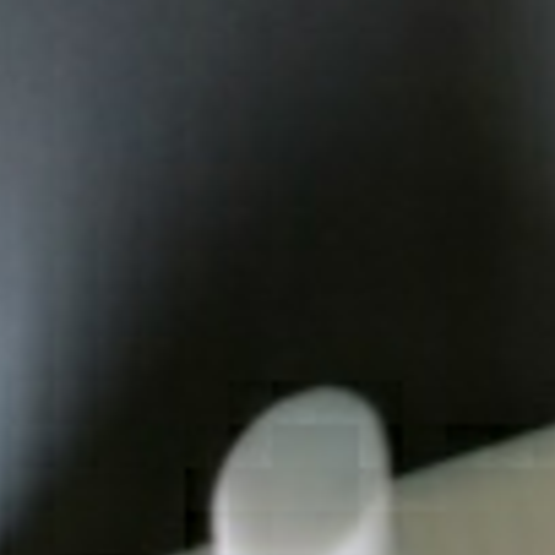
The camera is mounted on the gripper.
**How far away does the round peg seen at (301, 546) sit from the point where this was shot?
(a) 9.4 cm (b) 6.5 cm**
a

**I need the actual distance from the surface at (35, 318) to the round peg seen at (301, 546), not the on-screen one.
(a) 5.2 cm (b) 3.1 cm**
a

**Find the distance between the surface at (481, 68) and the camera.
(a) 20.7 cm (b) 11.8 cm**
b

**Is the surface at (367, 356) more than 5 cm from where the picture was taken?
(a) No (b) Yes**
b

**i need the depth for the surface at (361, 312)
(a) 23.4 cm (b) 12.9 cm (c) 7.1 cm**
b

